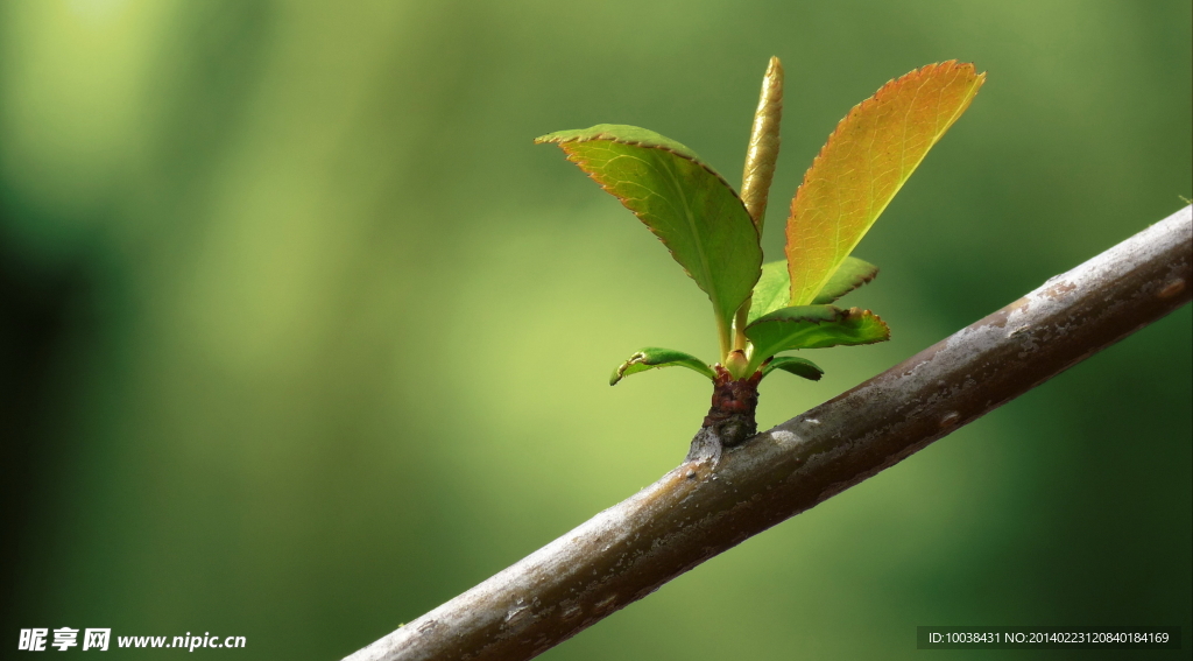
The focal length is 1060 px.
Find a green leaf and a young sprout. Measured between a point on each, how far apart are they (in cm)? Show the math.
Green leaf: at (676, 208), depth ~ 11.6 cm
Young sprout: at (739, 222), depth ~ 11.3 cm
Offset in the image plane ~ 0.7 cm
Depth offset = 11.6 - 11.3 = 0.3 cm
Distance = sqrt(offset in the image plane**2 + depth offset**2) = sqrt(0.7**2 + 0.3**2) = 0.8 cm
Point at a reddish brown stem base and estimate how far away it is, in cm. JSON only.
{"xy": [727, 415], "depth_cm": 11.8}
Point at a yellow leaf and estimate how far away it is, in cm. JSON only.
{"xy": [868, 168], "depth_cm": 11.7}
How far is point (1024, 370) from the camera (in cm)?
11.2
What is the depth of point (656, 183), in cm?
11.5
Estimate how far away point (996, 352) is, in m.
0.112
